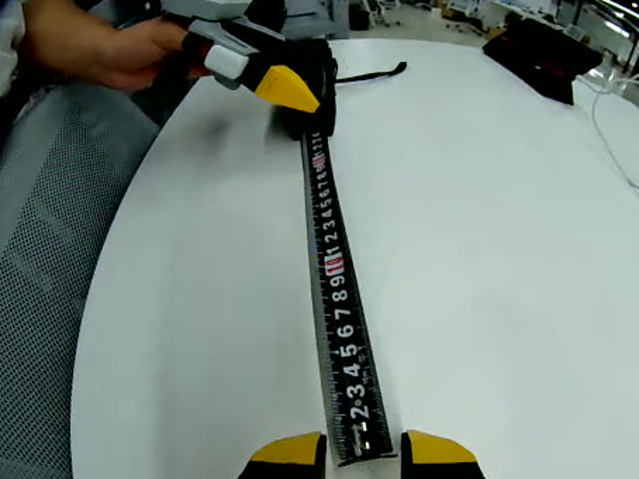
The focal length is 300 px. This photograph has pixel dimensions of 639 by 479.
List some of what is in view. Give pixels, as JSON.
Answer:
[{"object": "grey mesh chair", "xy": [10, 281]}]

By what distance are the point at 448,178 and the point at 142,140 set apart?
357 millimetres

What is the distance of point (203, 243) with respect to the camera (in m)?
0.203

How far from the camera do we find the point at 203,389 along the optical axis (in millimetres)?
141

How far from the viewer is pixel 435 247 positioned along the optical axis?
0.178 metres

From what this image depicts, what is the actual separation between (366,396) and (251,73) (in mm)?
216

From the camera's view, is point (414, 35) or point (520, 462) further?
point (414, 35)

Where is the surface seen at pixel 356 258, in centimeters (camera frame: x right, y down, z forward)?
(2.3, 1.2, 18.0)

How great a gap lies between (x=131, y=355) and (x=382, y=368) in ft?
0.521

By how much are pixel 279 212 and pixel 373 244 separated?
0.234 ft

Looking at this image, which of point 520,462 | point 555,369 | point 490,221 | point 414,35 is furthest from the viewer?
point 414,35

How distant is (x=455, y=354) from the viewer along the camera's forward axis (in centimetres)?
13.6

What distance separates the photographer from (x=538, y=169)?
220 millimetres

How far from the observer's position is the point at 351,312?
14.5 centimetres

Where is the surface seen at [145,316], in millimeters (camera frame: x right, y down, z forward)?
(-120, 46, 173)

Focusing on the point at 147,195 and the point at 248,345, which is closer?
the point at 248,345

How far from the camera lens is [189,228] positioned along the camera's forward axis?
214 mm

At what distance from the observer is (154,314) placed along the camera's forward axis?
173 mm
